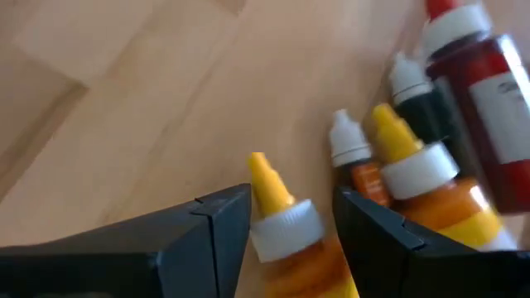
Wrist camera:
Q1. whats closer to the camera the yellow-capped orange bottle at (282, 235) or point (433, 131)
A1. I'd say the yellow-capped orange bottle at (282, 235).

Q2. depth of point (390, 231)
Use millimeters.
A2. I'd estimate 67 millimeters.

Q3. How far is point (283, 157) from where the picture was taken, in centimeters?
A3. It's 12.2 centimeters away.

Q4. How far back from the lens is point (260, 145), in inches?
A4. 4.8 inches from the camera.

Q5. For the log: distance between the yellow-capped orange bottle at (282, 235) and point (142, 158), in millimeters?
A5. It comes to 67 millimeters.

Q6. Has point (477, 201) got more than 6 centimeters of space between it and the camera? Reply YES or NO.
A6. YES

